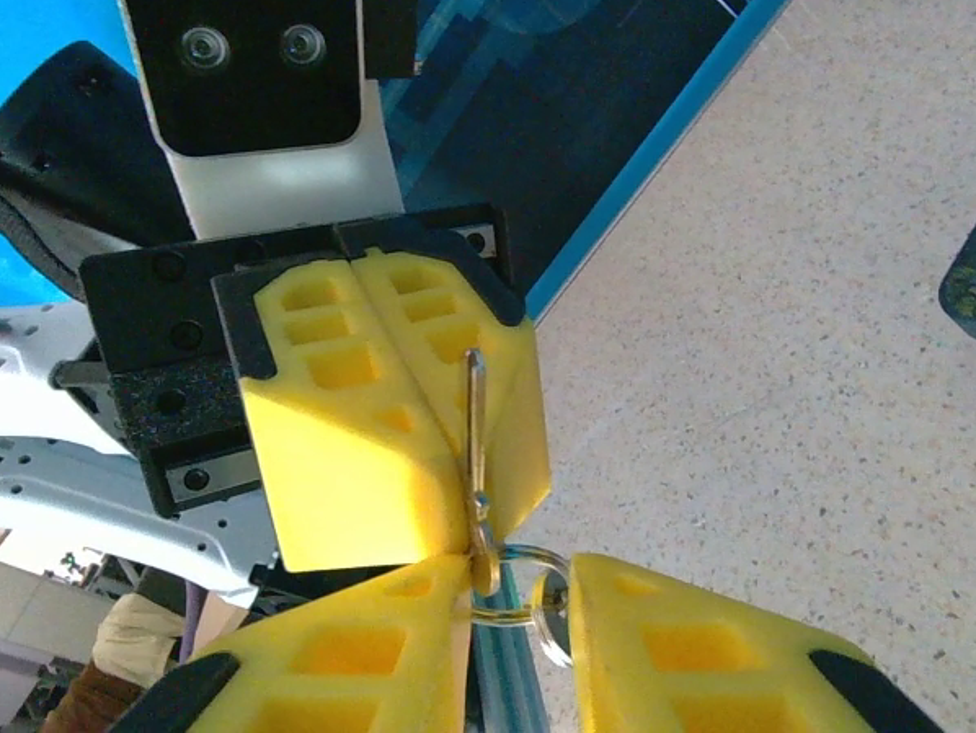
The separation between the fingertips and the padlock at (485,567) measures 0.7 cm.
